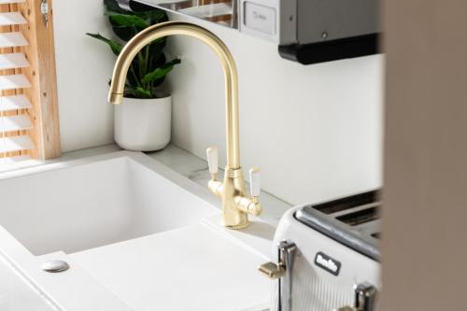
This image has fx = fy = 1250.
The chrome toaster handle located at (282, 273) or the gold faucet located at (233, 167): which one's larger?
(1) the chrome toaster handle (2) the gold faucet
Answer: (2)
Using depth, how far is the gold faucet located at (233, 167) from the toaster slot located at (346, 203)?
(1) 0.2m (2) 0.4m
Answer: (2)
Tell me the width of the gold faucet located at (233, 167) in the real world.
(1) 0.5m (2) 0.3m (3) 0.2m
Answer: (3)
